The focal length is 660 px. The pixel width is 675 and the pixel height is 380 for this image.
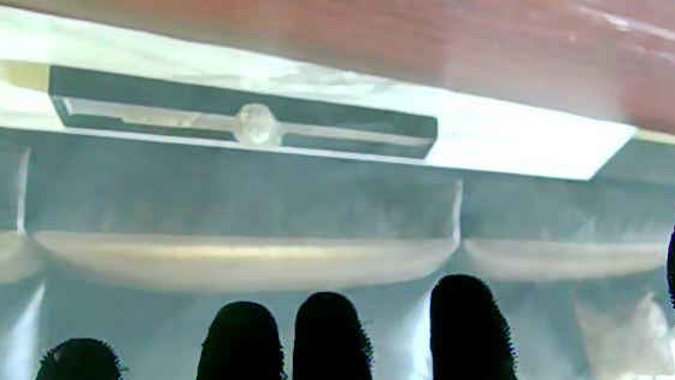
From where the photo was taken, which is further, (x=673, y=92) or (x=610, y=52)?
(x=673, y=92)

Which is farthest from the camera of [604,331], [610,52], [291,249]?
[604,331]

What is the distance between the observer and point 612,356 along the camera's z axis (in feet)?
3.069

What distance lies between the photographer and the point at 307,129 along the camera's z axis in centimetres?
64.3

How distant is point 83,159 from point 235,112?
137 millimetres

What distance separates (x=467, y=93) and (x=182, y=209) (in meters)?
0.319

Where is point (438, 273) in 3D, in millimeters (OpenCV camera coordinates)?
(115, 94, 751)

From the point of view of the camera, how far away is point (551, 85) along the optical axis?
57.5 cm

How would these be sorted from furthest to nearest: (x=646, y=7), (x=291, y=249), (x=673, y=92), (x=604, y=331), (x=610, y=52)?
(x=604, y=331), (x=291, y=249), (x=673, y=92), (x=610, y=52), (x=646, y=7)

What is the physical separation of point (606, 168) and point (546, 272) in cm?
17.2

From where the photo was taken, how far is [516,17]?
0.360 meters

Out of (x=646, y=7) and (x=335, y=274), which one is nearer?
(x=646, y=7)

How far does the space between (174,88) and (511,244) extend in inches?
17.73

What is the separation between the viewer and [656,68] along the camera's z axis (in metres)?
0.447

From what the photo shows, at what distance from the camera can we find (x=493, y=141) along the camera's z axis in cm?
76.7

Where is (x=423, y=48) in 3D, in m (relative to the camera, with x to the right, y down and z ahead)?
(0.064, -0.104, 0.483)

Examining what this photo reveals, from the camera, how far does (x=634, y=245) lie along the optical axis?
93.0cm

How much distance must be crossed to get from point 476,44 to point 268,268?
308 mm

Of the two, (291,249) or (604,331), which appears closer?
(291,249)

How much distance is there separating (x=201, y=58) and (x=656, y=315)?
774 millimetres

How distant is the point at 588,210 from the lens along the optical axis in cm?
87.2

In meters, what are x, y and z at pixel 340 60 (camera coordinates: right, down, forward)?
(0.003, -0.114, 0.582)

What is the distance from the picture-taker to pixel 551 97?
64.2cm
